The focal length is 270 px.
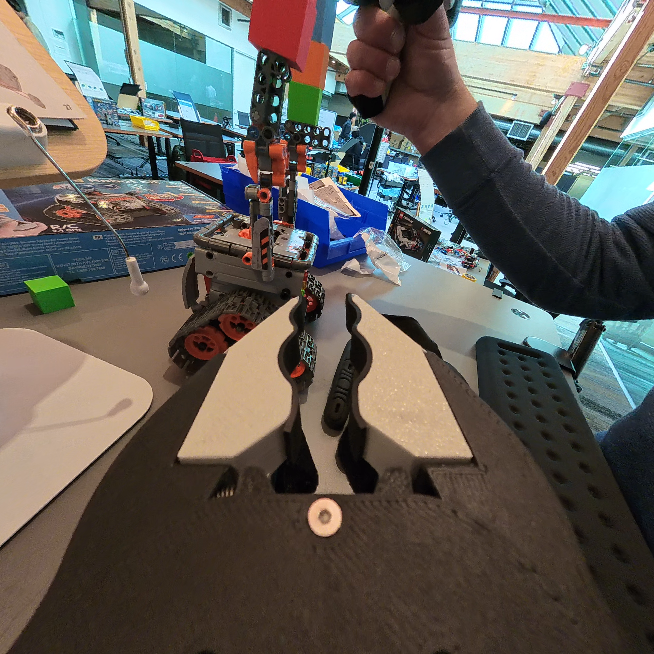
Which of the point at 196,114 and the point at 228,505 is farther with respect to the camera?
the point at 196,114

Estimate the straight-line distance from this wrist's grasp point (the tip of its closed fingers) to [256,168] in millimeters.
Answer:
98

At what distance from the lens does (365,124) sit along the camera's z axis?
466.2cm

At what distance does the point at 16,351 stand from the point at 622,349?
4.600m

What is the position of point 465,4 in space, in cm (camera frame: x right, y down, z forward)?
(250.3, -584.3, 497.3)

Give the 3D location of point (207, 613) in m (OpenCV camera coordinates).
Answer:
(-0.017, 0.041, 0.039)

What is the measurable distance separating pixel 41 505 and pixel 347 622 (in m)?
0.206

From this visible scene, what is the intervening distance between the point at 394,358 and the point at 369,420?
0.091 feet

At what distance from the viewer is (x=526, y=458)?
2.46 inches

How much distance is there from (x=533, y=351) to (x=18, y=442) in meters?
0.521

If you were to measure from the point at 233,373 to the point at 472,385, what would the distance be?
32.2 cm

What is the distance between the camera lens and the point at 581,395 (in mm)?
2230

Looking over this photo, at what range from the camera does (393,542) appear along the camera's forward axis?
0.046 meters

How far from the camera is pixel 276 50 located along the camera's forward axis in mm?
135

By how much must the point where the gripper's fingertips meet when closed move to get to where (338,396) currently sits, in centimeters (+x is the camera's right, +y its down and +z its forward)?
(0.9, 7.6, 8.7)

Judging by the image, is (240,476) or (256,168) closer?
(240,476)

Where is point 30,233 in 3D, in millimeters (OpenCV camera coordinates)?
(-292, -92, 270)

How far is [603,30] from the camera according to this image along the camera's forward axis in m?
4.384

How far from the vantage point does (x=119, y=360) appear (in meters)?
0.244

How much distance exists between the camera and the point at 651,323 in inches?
119.00

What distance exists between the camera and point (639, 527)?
0.665ft

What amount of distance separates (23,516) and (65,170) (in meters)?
0.192

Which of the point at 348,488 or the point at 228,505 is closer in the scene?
the point at 228,505

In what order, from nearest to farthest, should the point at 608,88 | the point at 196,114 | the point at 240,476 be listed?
the point at 240,476 < the point at 608,88 < the point at 196,114

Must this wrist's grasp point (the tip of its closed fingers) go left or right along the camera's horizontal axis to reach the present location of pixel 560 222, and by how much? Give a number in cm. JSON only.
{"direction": "right", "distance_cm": 25.6}

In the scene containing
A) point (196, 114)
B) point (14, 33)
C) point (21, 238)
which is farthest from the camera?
point (196, 114)

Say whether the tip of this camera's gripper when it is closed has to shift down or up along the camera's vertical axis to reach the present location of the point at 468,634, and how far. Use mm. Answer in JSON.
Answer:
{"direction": "down", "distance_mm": 57}
